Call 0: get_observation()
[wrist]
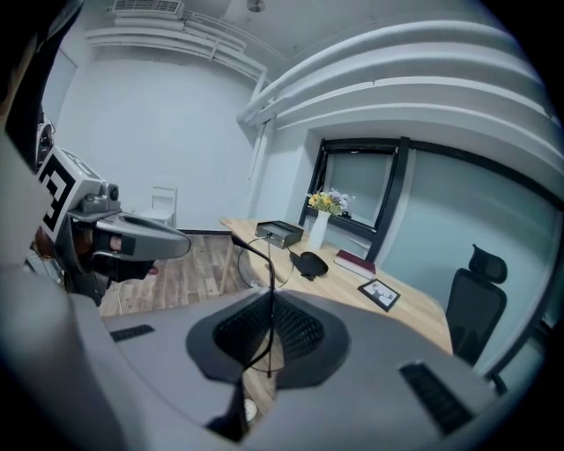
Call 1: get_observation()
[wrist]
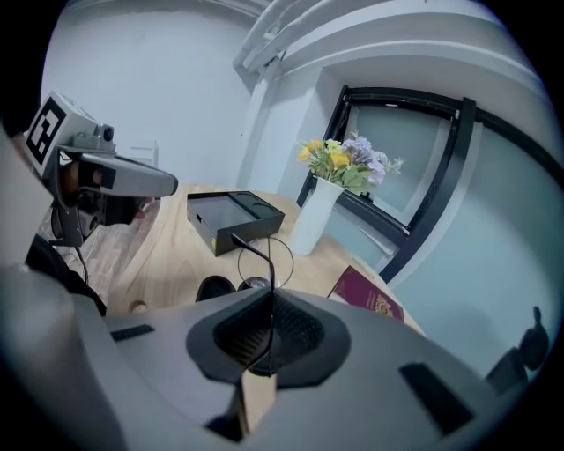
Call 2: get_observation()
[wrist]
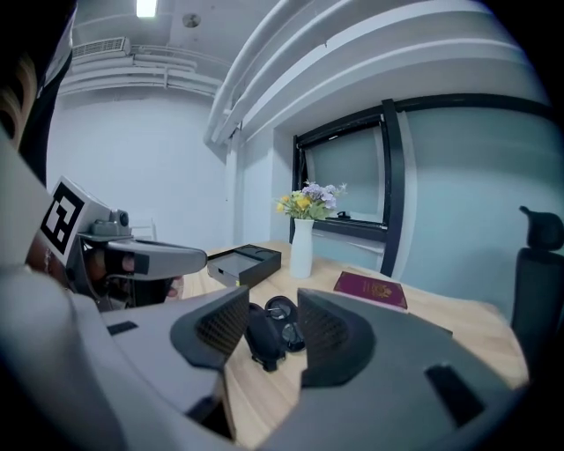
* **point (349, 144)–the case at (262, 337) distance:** 132 centimetres
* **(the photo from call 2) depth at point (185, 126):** 140 centimetres
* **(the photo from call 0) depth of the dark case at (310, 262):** 58 centimetres
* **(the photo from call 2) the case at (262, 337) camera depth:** 22 centimetres
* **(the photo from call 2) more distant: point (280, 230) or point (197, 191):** point (197, 191)
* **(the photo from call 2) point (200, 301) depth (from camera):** 7 centimetres
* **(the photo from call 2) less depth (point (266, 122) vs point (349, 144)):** point (349, 144)
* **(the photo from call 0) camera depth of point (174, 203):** 162 centimetres
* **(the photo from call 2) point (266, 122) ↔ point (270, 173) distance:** 66 centimetres
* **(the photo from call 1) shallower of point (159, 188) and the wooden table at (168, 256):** point (159, 188)
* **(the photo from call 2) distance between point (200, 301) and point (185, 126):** 234 centimetres
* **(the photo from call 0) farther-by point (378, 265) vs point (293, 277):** 54 centimetres
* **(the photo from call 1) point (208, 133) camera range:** 130 centimetres
